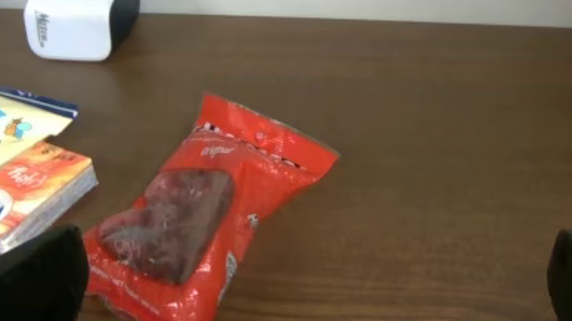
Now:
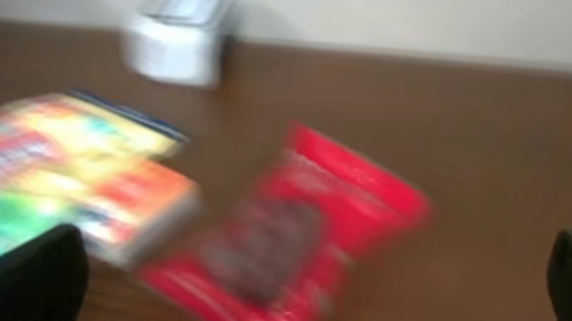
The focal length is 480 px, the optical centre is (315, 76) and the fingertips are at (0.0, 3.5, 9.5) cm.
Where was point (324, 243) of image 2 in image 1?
[232, 208]
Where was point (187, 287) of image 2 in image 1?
[95, 272]
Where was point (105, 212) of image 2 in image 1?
out of view
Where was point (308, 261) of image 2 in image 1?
[216, 228]
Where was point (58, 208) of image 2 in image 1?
out of view
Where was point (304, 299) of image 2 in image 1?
[214, 269]
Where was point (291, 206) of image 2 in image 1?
[197, 174]
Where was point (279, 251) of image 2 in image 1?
[185, 221]
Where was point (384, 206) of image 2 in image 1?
[291, 165]
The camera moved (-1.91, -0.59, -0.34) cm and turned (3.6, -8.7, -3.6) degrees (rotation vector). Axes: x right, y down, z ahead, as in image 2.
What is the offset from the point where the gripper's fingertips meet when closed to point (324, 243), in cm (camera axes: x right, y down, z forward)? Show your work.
In image 1: (232, 208)
Lens distortion: small
With the camera's turn undone = (232, 208) rotated by (-3.6, 8.7, 3.6) degrees = (296, 235)
Parallax in x = 296 − 324 = -28 px
Pixels from centre = 296 − 315 = -19 px
Depth = (focal length × move right − pixels from centre × move ahead) / parallax = (480 × (-1.91) − (-19) × (-0.34)) / (-28) = (-916.8 − 6.46) / (-28) = -923.26 / (-28) = 33.0 cm
Right of the camera = (x − centre x) × depth / focal length = (324 − 315) × 33.0 / 480 = 0.6 cm
Down from the camera = (y − centre y) × depth / focal length = (243 − 76) × 33.0 / 480 = 11.5 cm
Offset = (right, down, depth) − fingertips = (0.6, 11.5, 33.0) − (0.0, 3.5, 9.5) = (0.6, 8.0, 23.5) cm
Is that point where the fingertips would close? no
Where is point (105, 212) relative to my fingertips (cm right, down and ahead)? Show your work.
In image 1: out of view, so can't triangulate
Depth by eye ≈ 31.5 cm
Right of the camera = (x − centre x) × depth / focal length = (105 − 315) × 31.5 / 480 = -13.8 cm
Down from the camera = (y − centre y) × depth / focal length = (212 − 76) × 31.5 / 480 = 8.9 cm
Offset = (right, down, depth) − fingertips = (-13.8, 8.9, 31.5) − (0.0, 3.5, 9.5) = (-13.8, 5.4, 22.0) cm
Is that point where the fingertips would close? no
